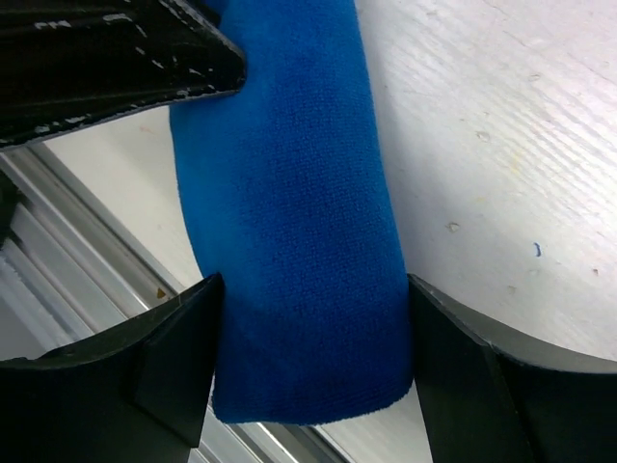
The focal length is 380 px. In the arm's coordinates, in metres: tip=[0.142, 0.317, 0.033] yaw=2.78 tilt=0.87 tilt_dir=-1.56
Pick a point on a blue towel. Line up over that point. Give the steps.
Blue towel: pixel (287, 209)
Going straight down, the gripper lands at: (312, 283)
Offset right in the picture ≈ 0.005 m (measured in the arm's xy plane; from this camera angle, the point appears left of the landing spot)
Offset up in the picture ≈ 0.029 m
Picture right, in the arm's axes = (cos(yaw), sin(yaw)) = (cos(2.78), sin(2.78)) = (-0.935, 0.354)
Picture up, in the arm's axes = (-sin(yaw), cos(yaw)) = (-0.354, -0.935)
Move = offset right × picture right + offset up × picture up = 0.005 × (-0.935, 0.354) + 0.029 × (-0.354, -0.935) = (-0.015, -0.025) m
Target = tip + move = (0.142, 0.317) + (-0.015, -0.025) = (0.127, 0.292) m
Distance to move = √((-0.015)² + (-0.025)²) = 0.029 m
Lined up already (within 0.02 m)? 0.029 ≥ 0.02, so no
